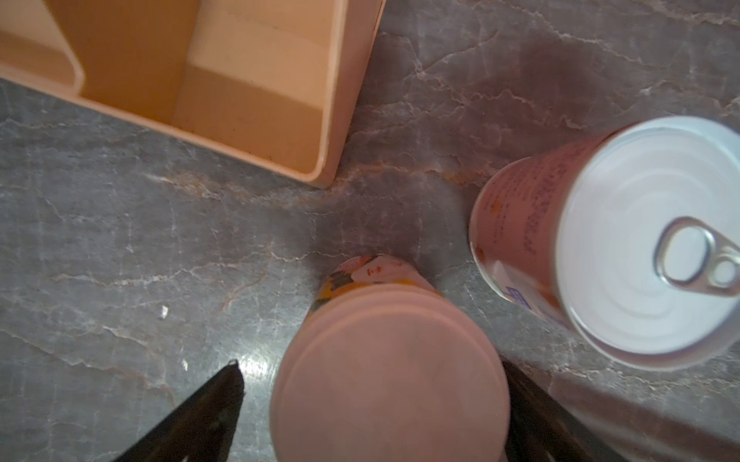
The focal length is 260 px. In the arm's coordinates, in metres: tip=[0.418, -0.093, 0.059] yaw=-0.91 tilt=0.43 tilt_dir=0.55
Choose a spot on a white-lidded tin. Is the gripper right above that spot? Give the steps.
White-lidded tin: pixel (605, 225)
Where the gripper would land: (367, 375)
Offset right in the image ≈ 0.075 m
Offset up in the image ≈ 0.052 m
Image right, in the arm's axes = (cos(yaw), sin(yaw)) = (cos(-0.91), sin(-0.91)) = (0.614, -0.790)
Image up, in the arm's axes = (-sin(yaw), cos(yaw)) = (0.790, 0.614)
Move = offset right × image right + offset up × image up = 0.075 × (0.614, -0.790) + 0.052 × (0.790, 0.614) = (0.087, -0.027) m
Goal = tip + move = (0.418, -0.093) + (0.087, -0.027) = (0.505, -0.120) m
Distance to move = √(0.087² + (-0.027)²) = 0.091 m
Lined up (within 0.02 m)? 0.091 ≥ 0.02, so no
